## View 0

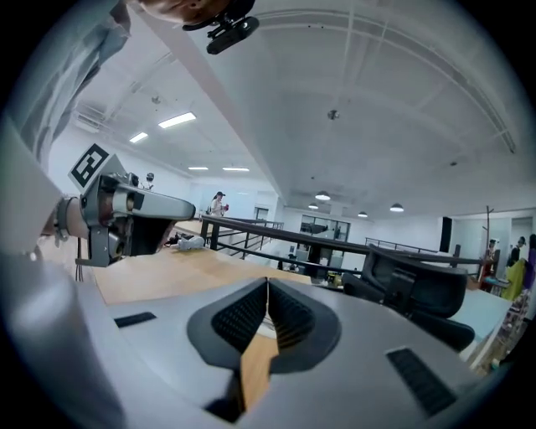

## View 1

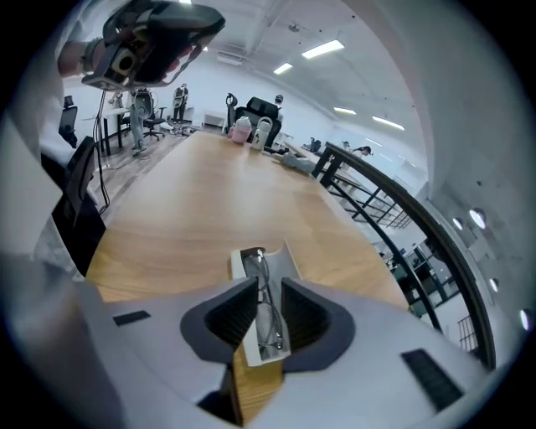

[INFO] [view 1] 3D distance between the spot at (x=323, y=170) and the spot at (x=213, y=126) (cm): 552
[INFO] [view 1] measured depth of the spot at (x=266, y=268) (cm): 21
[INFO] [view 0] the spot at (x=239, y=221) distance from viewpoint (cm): 111
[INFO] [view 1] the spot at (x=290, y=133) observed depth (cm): 552
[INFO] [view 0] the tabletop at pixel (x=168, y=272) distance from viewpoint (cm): 47
